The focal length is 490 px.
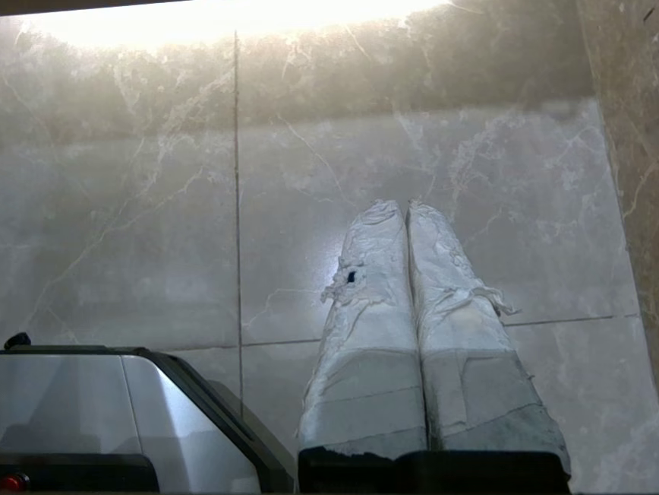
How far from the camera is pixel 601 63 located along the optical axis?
71.4 cm

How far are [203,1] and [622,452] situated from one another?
944 millimetres

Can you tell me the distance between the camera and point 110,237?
763 millimetres

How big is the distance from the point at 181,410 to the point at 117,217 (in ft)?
1.382

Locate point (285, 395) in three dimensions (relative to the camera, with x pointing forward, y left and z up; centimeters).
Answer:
(68.5, 5.9, -20.4)

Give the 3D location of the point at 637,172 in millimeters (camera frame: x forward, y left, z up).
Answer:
(644, -424, 103)

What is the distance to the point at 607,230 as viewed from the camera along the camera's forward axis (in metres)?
0.692

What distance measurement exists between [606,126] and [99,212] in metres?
0.785

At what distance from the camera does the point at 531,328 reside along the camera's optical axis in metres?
0.675

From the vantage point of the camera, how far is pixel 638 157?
637 mm

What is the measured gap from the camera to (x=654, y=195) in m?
0.613

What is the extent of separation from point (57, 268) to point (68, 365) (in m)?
0.359

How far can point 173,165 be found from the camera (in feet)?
2.548

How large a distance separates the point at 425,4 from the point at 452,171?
293 mm

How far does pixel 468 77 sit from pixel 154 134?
19.84 inches

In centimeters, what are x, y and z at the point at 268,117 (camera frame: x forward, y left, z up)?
(77.7, 9.5, 20.4)

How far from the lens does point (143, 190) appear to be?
77.3 centimetres

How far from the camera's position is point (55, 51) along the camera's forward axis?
2.780 feet
